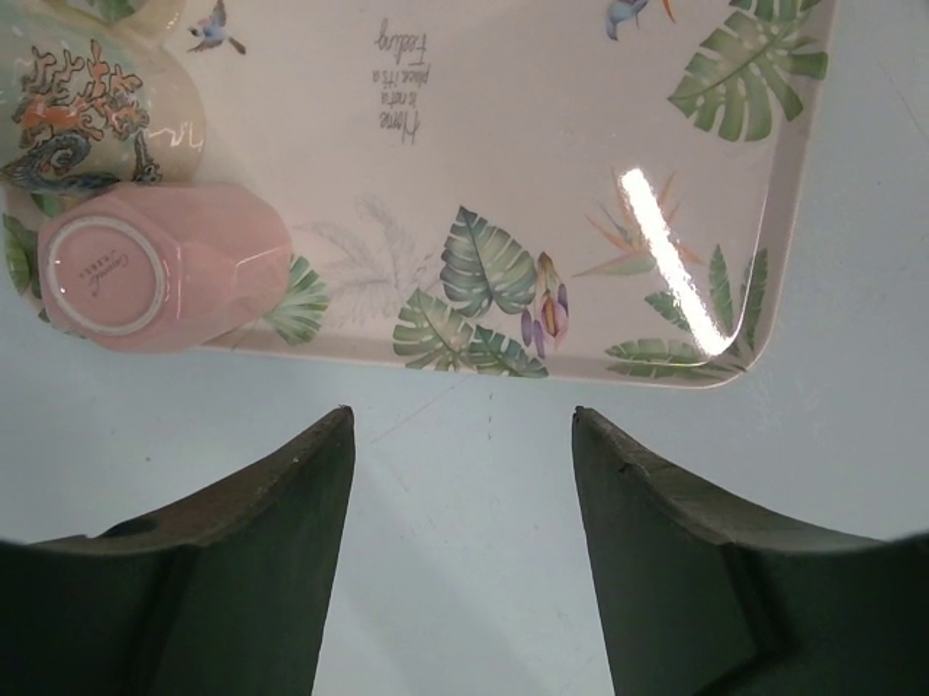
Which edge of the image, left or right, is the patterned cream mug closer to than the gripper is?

Left

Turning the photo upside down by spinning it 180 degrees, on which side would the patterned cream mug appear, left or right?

Right

